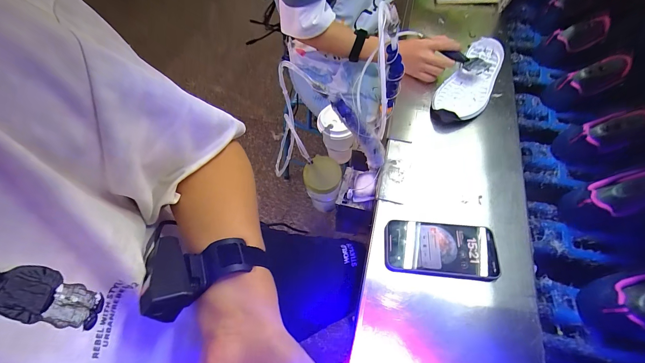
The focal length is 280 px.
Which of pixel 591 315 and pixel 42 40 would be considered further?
pixel 591 315

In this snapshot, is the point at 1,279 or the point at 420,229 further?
the point at 420,229

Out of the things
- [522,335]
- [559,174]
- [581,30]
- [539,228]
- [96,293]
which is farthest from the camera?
[581,30]

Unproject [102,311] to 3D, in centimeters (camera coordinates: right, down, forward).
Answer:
(-16.7, 9.8, 21.2)

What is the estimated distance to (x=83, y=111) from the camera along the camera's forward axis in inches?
6.56

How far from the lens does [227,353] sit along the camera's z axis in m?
0.216

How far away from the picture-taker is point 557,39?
0.644 meters

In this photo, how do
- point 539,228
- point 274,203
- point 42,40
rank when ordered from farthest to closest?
point 274,203
point 539,228
point 42,40

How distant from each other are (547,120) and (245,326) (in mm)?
731

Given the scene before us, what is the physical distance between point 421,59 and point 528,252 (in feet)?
1.400

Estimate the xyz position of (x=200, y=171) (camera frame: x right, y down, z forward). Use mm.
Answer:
(-127, -10, 292)

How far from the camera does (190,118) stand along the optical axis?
0.816 ft

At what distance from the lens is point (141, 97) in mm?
190

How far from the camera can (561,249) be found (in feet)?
1.550

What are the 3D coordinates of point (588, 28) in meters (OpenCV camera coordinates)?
(0.601, -0.346, 0.630)

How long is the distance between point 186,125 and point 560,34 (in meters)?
0.823

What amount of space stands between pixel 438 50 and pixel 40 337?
697 mm

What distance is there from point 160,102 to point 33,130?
0.246 ft

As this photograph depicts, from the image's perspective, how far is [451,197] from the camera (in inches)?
18.91

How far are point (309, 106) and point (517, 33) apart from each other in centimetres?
62.1

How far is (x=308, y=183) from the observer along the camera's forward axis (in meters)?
0.542

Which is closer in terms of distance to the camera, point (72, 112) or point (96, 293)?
point (72, 112)

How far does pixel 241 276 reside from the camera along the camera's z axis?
9.88 inches
